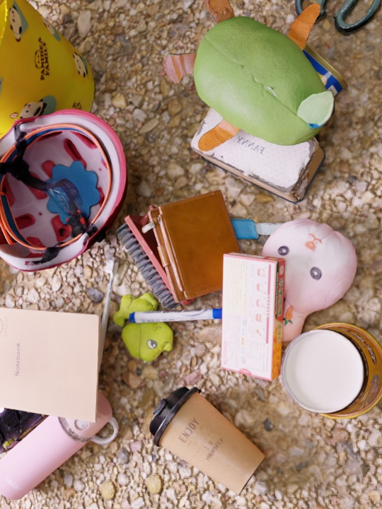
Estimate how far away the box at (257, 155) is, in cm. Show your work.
Edges: (201, 123), (314, 177)
Actual size parallel to the image plane ≈ 16.9 cm
Apparent size = √((314 − 201)² + (177 − 123)²) = 125 px
Focal length ≈ 650 px
Distance = focal length × actual size ÷ apparent size = 650 × 16.9 ÷ 125 = 87.9 cm
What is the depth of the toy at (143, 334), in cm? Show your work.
Edges: (124, 294), (157, 357)
Actual size parallel to the image plane ≈ 10.1 cm
Apparent size = √((157 − 124)² + (357 − 294)²) = 71 px
Distance = focal length × actual size ÷ apparent size = 650 × 10.1 ÷ 71 = 92.5 cm
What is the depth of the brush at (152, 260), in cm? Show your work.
Edges: (125, 217), (182, 305)
Actual size parallel to the image plane ≈ 14.6 cm
Apparent size = √((182 − 125)² + (305 − 217)²) = 105 px
Distance = focal length × actual size ÷ apparent size = 650 × 14.6 ÷ 105 = 90.4 cm
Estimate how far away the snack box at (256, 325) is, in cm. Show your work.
Edges: (253, 255), (250, 376)
Actual size parallel to the image plane ≈ 15.5 cm
Apparent size = √((253 − 250)² + (376 − 255)²) = 121 px
Distance = focal length × actual size ÷ apparent size = 650 × 15.5 ÷ 121 = 83.3 cm
